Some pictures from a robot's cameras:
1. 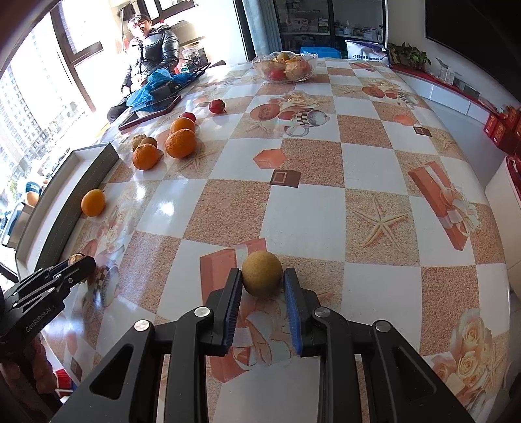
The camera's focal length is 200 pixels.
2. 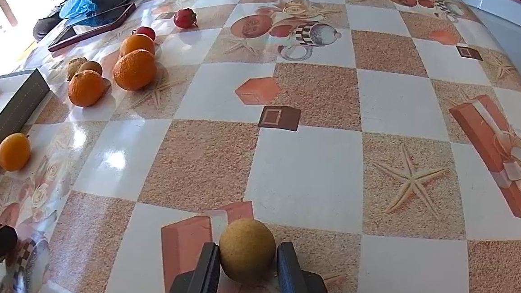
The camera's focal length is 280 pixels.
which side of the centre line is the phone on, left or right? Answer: left
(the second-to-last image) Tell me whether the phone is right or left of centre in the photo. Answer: left
